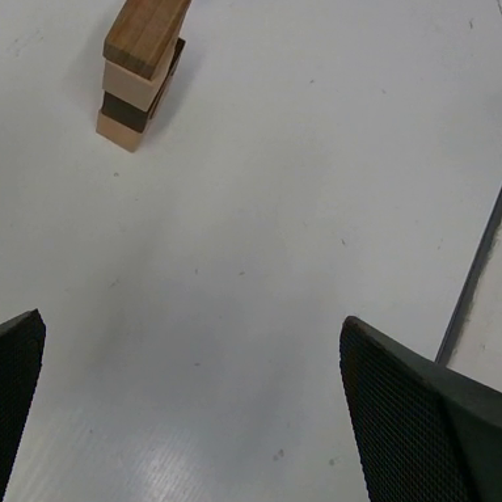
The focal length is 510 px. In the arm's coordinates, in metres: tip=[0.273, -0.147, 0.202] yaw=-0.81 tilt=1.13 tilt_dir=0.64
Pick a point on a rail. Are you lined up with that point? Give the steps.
Rail: at (501, 203)
Going straight down, the gripper lands at: (126, 358)
Error right in the picture: about 0.323 m
Error up in the picture: about 0.142 m
Picture right, in the arm's axes = (cos(yaw), sin(yaw)) = (cos(-0.81), sin(-0.81)) = (0.689, -0.724)
Picture up, in the arm's axes = (-sin(yaw), cos(yaw)) = (0.724, 0.689)
Move = error right * picture right + error up * picture up = 0.323 * (0.689, -0.724) + 0.142 * (0.724, 0.689) = (0.325, -0.136) m
Goal = tip + move = (0.273, -0.147) + (0.325, -0.136) = (0.598, -0.283) m
Distance to move = sqrt(0.325^2 + (-0.136)^2) = 0.352 m
Lined up (within 0.02 m)? 0.352 >= 0.02, so no
